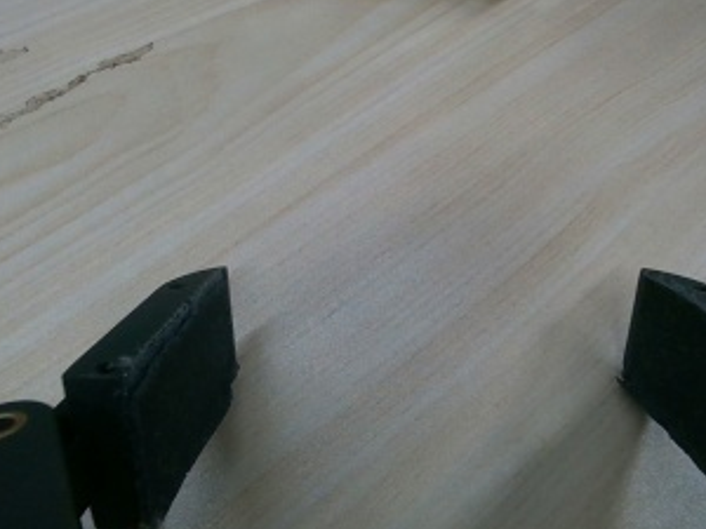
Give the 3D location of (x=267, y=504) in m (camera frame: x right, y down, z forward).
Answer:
(-0.017, 0.047, 0.100)

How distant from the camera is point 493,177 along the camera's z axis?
5.17 inches

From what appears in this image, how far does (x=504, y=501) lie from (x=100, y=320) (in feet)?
0.31

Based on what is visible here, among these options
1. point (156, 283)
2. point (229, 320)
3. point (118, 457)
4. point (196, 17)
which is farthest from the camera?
point (196, 17)

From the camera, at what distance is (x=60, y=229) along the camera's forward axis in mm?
131

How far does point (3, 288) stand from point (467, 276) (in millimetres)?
109

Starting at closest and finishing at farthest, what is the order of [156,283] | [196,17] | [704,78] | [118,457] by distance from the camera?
[118,457], [156,283], [704,78], [196,17]

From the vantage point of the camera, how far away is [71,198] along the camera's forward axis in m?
0.14

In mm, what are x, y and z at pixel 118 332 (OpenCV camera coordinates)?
(-32, 9, 73)

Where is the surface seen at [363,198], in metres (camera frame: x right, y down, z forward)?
(0.003, -0.017, 0.130)

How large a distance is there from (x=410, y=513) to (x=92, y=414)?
0.06 m

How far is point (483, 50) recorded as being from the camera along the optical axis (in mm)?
152

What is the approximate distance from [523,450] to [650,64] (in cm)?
12.1

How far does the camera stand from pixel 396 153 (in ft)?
0.45

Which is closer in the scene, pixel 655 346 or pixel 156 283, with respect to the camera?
pixel 655 346

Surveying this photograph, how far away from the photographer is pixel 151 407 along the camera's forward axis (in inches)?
2.68

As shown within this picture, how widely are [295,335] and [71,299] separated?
0.05m

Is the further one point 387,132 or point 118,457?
point 387,132

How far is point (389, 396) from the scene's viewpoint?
108 millimetres

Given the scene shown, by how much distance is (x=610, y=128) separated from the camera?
5.38 inches

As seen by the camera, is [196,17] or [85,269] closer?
[85,269]

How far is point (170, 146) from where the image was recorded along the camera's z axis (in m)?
0.14

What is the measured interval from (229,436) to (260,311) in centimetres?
2.8
